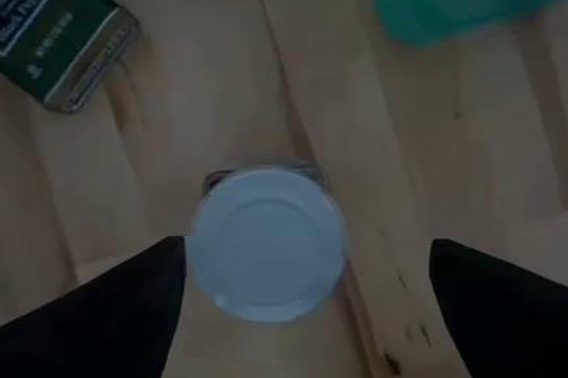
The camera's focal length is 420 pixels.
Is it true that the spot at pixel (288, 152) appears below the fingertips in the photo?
No.
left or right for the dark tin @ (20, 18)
I'm going with left.
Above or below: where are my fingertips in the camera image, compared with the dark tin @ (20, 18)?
In the camera image, the fingertips are below the dark tin @ (20, 18).
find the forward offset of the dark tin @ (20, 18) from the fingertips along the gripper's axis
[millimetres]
Something like 102 mm.
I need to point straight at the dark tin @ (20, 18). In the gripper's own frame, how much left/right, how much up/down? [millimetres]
Move 124 mm left and 59 mm up.
